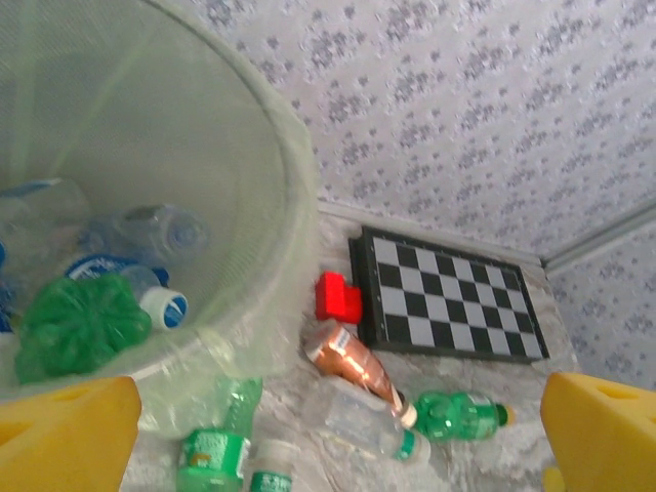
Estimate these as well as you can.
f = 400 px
If a text caption were centered exactly between the green translucent plastic bottle @ x=215, y=453 and the white-labelled bottle @ x=340, y=410, on which side of the caption would the white-labelled bottle @ x=340, y=410 be: right or left? -> right
Facing the camera, which way do I nudge the white-labelled bottle @ x=340, y=410 so it gets nearer the green translucent plastic bottle @ x=215, y=453, my right or left? -> right
